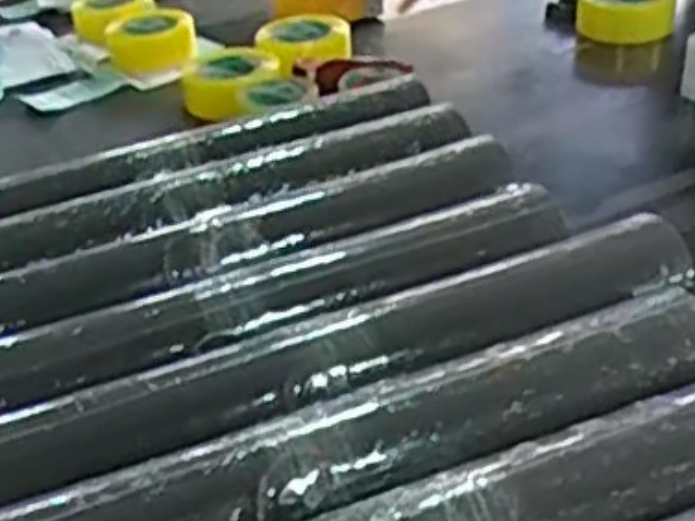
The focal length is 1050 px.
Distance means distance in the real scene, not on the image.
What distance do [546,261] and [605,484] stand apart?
244 millimetres

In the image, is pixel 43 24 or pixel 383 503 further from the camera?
pixel 43 24

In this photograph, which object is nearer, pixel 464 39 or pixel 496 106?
pixel 496 106

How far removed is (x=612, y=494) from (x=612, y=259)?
0.835 feet

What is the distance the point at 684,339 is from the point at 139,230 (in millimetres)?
462

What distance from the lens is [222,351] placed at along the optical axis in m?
0.780

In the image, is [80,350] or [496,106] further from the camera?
[496,106]

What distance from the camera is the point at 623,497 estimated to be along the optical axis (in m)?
0.659

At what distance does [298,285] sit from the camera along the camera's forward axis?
2.792 feet

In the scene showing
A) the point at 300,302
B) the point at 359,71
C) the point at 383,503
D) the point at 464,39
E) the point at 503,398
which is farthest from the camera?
the point at 464,39

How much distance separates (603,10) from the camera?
1.457 metres

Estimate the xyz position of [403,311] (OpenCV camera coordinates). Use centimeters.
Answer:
(4.4, 4.0, 82.4)

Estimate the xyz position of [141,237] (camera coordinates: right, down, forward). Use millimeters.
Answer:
(-180, -20, 910)

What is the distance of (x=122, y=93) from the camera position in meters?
1.367

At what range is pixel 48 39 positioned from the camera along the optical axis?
4.905 feet

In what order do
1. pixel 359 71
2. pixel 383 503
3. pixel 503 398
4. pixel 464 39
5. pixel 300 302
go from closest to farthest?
pixel 383 503, pixel 503 398, pixel 300 302, pixel 359 71, pixel 464 39

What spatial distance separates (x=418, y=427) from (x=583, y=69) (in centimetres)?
86.8

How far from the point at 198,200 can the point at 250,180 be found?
55 millimetres

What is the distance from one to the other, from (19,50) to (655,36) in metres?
0.858

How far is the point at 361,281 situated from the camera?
863 mm

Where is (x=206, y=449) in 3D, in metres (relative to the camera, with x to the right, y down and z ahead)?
(-0.092, 0.124, 0.679)

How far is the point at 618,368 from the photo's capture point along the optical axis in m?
0.749

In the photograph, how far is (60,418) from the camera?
717mm
